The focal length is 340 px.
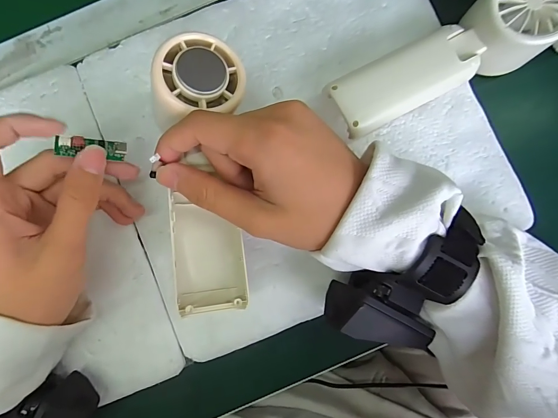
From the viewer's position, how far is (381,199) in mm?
186

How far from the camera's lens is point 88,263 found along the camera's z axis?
9.52 inches

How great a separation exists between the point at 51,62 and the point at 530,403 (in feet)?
1.306

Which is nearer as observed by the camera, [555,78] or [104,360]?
[104,360]

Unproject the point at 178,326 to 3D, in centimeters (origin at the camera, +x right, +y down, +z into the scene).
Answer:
(-7.4, 8.6, 24.7)

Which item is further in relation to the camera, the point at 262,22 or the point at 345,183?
the point at 262,22

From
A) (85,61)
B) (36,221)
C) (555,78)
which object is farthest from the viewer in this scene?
(555,78)

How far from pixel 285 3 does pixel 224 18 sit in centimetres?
4.9

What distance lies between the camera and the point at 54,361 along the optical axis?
21.8 cm

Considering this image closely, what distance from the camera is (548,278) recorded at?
22.2 centimetres

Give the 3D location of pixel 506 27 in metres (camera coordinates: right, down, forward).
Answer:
(0.142, -0.115, 0.220)

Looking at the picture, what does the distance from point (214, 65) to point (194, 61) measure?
0.012 metres

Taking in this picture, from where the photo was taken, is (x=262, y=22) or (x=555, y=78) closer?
(x=262, y=22)

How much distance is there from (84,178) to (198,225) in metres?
0.071

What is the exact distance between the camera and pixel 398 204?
186 millimetres

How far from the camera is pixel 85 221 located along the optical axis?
18.8cm

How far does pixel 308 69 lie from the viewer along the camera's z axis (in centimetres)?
25.7

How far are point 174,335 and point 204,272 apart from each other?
7.2 cm

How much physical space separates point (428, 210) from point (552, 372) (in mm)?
113

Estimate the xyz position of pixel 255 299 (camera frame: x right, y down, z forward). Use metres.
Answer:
(-0.018, 0.065, 0.247)

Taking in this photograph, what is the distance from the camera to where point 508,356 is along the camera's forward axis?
198 mm

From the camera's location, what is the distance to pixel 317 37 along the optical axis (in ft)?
0.858

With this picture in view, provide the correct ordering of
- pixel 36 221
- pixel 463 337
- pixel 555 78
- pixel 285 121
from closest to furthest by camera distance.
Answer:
pixel 285 121
pixel 36 221
pixel 463 337
pixel 555 78
